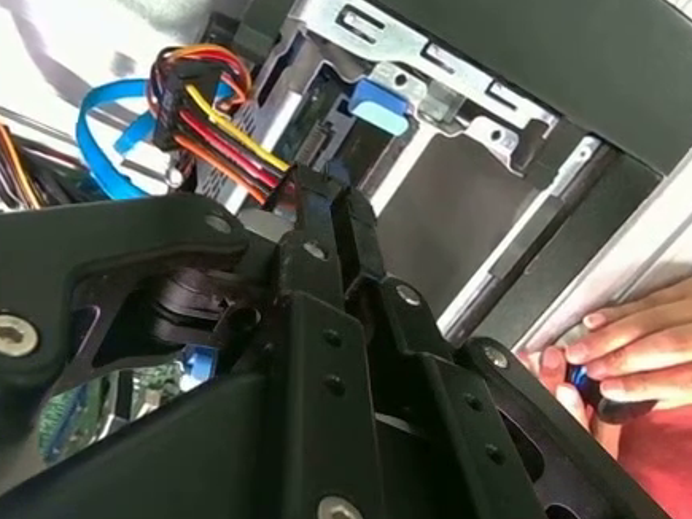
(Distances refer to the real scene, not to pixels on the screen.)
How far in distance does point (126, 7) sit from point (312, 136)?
16.4 centimetres

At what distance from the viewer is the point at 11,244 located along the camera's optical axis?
0.267 ft

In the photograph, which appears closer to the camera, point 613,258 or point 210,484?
point 210,484

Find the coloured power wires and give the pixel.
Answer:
[221, 128]

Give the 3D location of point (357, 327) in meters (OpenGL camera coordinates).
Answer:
(0.002, -0.011, -0.103)

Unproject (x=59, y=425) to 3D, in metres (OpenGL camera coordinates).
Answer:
(-0.188, -0.110, -0.398)

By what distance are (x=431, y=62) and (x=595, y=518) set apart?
0.364 feet

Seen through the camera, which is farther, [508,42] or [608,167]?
[608,167]

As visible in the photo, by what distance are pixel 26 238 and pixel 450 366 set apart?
70mm

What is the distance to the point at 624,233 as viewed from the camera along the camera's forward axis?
1.454ft

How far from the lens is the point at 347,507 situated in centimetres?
6.9

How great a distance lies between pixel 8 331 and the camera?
7.0 cm

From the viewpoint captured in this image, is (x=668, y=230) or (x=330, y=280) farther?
(x=668, y=230)

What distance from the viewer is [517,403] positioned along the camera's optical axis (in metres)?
0.117

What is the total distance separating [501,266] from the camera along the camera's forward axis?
8.16 inches

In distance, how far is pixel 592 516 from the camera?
10.3 cm

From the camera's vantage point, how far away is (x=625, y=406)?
45.8 centimetres

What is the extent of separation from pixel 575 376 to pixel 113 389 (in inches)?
12.42
